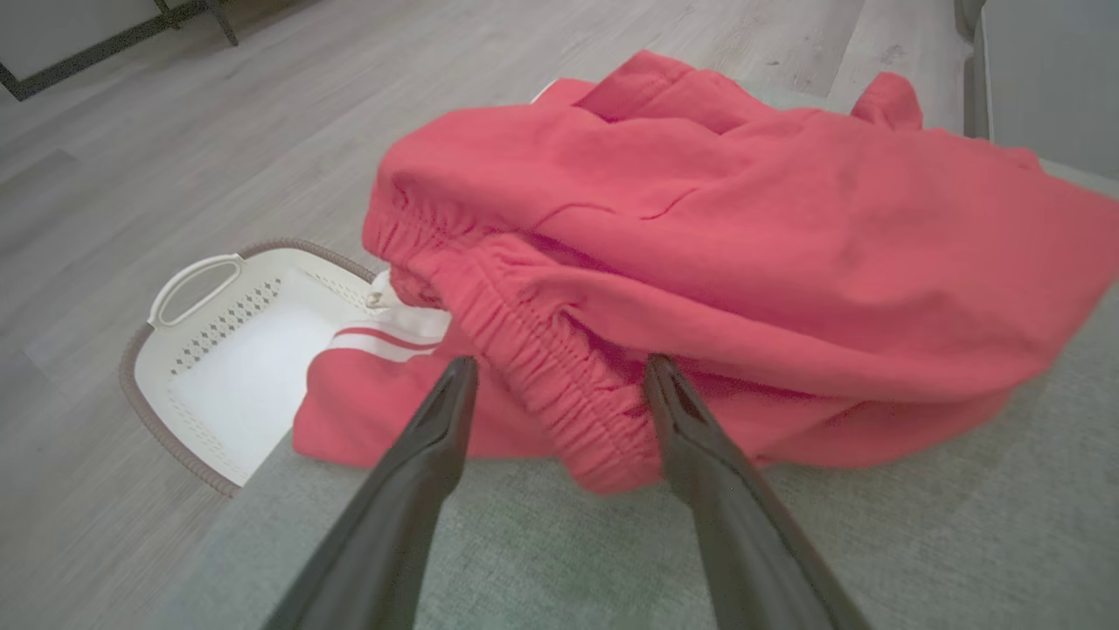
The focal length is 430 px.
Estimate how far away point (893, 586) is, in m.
0.122
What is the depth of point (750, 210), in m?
0.125
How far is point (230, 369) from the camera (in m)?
0.519
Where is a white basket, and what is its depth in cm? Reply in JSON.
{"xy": [219, 323], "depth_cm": 52.7}
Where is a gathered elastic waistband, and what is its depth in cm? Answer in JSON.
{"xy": [541, 359], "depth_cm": 11.4}
